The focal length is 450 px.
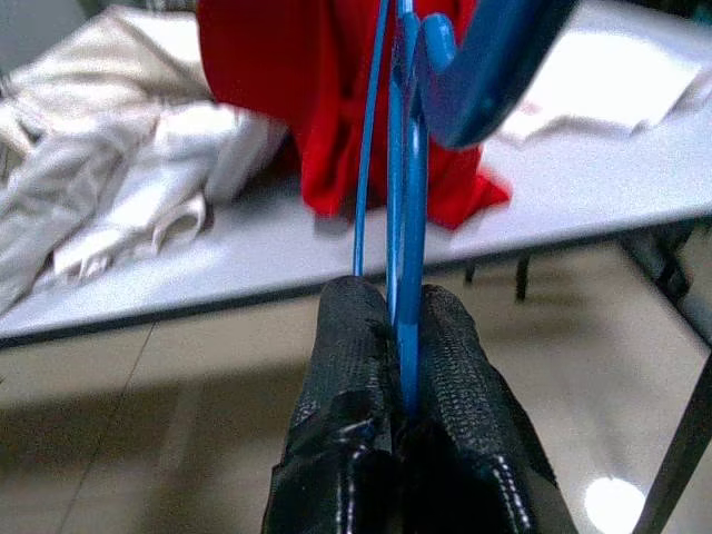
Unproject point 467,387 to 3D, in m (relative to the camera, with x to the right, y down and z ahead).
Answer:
(0.015, 0.017, 0.062)

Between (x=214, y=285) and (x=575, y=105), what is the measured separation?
1.201 ft

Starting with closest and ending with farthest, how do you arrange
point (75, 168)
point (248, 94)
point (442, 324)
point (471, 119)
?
point (471, 119), point (442, 324), point (248, 94), point (75, 168)

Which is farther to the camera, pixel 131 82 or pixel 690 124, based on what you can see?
pixel 131 82

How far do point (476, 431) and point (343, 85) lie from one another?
10.08 inches

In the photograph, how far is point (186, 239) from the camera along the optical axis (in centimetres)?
37.0

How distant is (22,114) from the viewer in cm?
41.1

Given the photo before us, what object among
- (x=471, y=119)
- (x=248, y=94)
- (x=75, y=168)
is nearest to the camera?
(x=471, y=119)

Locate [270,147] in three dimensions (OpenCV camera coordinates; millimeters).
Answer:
(-77, -103, 392)

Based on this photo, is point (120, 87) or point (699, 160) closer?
point (699, 160)

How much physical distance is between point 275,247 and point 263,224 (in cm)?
3.6

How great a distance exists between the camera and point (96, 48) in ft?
1.507

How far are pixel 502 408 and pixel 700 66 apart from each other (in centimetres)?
53.1

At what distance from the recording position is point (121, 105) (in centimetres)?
46.8

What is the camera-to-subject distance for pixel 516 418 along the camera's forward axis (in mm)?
61

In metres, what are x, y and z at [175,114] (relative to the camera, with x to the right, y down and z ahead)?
(-0.180, -0.148, 0.436)

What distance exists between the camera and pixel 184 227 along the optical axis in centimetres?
37.7

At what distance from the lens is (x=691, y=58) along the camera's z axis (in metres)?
0.451

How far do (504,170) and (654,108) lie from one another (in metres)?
0.155

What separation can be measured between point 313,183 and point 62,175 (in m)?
0.241

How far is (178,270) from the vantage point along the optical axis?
1.103 ft

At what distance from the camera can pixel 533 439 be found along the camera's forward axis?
0.060 meters
